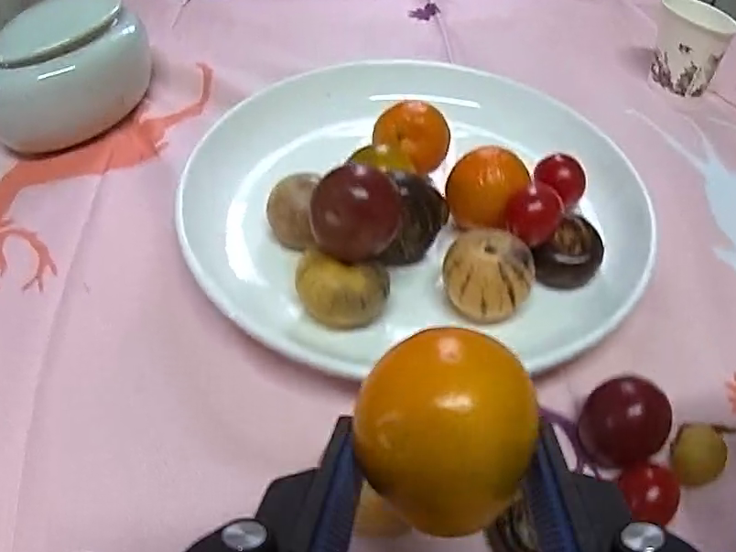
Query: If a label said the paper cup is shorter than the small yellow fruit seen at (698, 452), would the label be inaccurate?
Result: Yes
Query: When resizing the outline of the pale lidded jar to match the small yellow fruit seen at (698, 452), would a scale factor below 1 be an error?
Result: No
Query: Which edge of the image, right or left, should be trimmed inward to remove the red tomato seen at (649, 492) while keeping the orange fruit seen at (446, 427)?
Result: Right
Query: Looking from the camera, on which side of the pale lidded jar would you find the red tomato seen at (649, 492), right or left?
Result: Right
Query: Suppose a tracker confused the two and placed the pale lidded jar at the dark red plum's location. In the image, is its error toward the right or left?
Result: Right
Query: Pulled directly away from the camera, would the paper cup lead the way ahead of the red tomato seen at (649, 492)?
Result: Yes
